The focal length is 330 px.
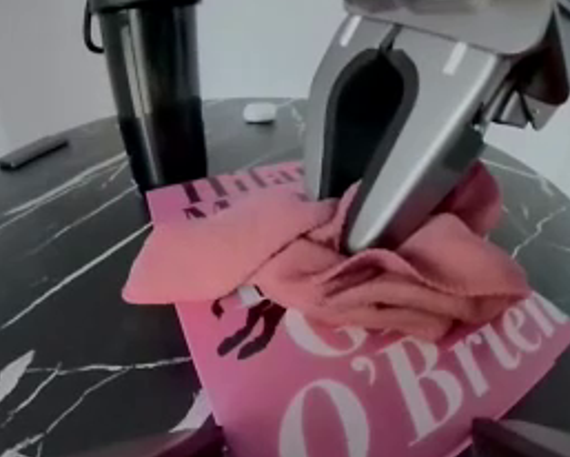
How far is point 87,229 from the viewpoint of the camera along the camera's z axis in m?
0.274

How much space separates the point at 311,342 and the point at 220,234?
0.061 meters

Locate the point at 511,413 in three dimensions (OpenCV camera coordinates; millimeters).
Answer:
(100, 84, 115)

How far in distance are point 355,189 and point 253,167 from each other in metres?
0.232

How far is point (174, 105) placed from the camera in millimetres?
280

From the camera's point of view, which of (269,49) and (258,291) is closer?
(258,291)

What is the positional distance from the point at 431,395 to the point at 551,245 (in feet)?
0.696

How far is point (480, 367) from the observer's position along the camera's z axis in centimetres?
10.9

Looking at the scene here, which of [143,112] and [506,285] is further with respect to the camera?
[143,112]

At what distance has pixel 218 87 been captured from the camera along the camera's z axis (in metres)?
0.870

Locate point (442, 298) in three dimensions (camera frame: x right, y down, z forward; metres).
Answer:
(0.062, 0.027, 0.120)

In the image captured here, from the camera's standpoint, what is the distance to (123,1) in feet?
0.721

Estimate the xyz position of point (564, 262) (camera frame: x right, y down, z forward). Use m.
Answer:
(0.215, 0.023, 0.203)

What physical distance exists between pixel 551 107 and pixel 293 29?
2.657 ft

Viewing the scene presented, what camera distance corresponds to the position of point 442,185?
12.9 cm

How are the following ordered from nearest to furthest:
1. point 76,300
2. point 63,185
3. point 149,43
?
1. point 76,300
2. point 149,43
3. point 63,185

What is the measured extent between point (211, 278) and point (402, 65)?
0.395 ft

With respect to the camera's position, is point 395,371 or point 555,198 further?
point 555,198

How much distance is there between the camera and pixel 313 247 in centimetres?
13.7

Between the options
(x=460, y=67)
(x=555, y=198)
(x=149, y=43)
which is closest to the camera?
(x=460, y=67)

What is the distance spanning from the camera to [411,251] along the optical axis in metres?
0.137

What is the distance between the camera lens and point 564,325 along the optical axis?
4.79 inches

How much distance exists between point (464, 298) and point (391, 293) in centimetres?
3.1
